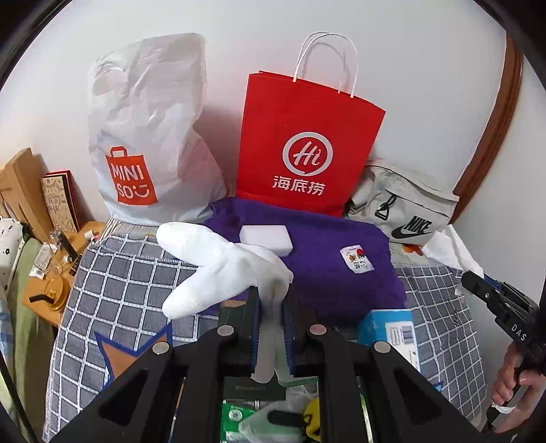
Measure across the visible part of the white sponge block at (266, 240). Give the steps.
Physical size ≈ 8.8 cm
Opposite edges: (240, 240), (291, 240)
Size in the image = 291 − 240 = 51 px
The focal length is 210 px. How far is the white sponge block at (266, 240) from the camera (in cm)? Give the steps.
Distance = focal length × physical size ÷ size in the image = 210 × 8.8 ÷ 51 = 36.2 cm
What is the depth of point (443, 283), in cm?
41.0
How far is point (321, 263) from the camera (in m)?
0.379
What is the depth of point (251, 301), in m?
0.096
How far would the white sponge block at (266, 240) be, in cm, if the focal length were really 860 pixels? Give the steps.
Distance = focal length × physical size ÷ size in the image = 860 × 8.8 ÷ 51 = 148.4 cm
